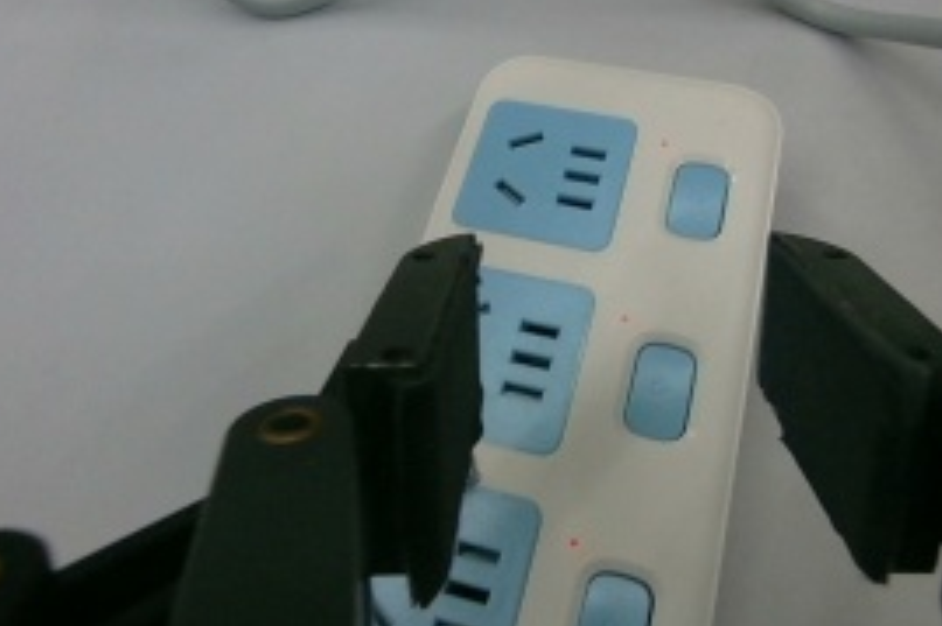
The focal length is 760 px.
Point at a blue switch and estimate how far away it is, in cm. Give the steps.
Pixel: (660, 393)
Opposite edges: (651, 438), (669, 349)
Apparent span = sqrt((669 - 651)^2 + (438 - 349)^2) = 91 px
Actual span ≈ 1.7 cm
Distance = focal length * actual span / apparent span = 760 * 1.7 / 91 = 14.2 cm
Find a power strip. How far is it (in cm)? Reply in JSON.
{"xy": [607, 187], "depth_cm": 16.5}
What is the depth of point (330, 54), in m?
0.228
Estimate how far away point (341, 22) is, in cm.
23.4
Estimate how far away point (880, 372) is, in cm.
7.3
